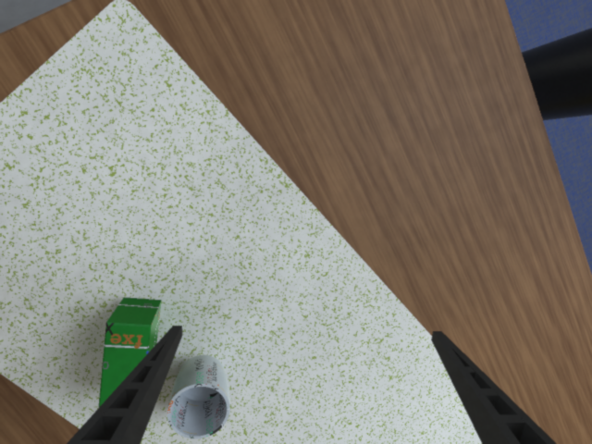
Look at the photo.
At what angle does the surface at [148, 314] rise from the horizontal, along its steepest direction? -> Approximately 90°
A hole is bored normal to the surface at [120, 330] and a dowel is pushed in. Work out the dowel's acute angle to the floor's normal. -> Approximately 0°
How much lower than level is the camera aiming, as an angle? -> Approximately 75°
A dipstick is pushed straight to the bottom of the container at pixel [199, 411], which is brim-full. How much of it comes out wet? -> Approximately 1.2 in
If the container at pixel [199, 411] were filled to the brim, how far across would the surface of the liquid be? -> Approximately 1.2 in
